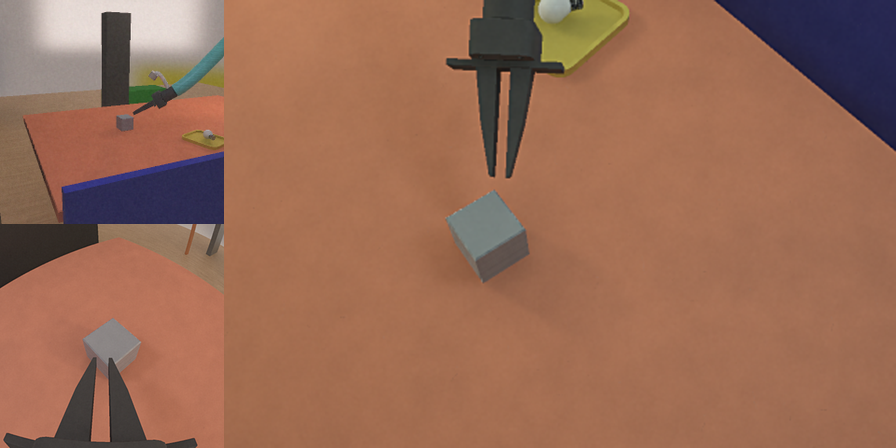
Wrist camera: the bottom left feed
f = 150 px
Operator: Range to the block at (111,346), in cm? Just the number.
Robot: 18.0
Operator: how about pixel (75,315), is it farther than 10 cm from the camera
Robot: Yes.
Operator: Need the farther of pixel (44,306) and pixel (141,389) from the camera.
Robot: pixel (44,306)
Operator: What's the distance to pixel (179,331) from the camera position, in cm? Just the number.
Robot: 25.8
Operator: Find which of pixel (35,301) and pixel (176,351) lies farther from the camera.
Robot: pixel (35,301)
Operator: depth of pixel (220,363)
Measure in cm. Just the number.
Robot: 22.2
Operator: Report the point-to-point distance between the block at (111,346) and pixel (176,351). Measure in cm. Just the number.
Robot: 12.2
